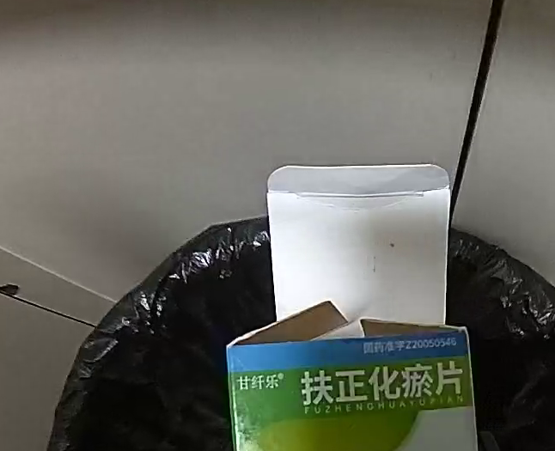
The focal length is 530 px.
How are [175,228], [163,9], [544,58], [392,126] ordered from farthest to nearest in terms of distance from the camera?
[175,228]
[392,126]
[163,9]
[544,58]

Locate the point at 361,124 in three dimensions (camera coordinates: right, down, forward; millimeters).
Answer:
(27, -33, 171)

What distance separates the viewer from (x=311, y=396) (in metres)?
0.093

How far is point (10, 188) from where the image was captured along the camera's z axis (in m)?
0.321

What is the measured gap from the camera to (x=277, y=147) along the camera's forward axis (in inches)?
7.84

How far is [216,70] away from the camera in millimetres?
159

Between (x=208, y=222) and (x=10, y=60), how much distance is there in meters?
0.156

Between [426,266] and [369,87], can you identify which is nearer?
[426,266]

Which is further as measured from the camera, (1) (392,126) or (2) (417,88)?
(1) (392,126)

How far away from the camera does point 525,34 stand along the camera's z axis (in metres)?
0.109

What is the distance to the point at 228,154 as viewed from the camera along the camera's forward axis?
0.705ft

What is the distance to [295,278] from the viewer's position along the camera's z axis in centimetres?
13.6

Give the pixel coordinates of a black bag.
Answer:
(115, 436)

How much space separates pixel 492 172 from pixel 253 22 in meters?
0.095

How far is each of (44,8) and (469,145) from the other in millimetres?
139

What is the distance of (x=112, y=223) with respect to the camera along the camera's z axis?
35.8 centimetres

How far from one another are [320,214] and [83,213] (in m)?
0.257

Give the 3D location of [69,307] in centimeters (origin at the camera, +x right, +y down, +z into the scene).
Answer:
(-28.4, 10.0, 67.3)
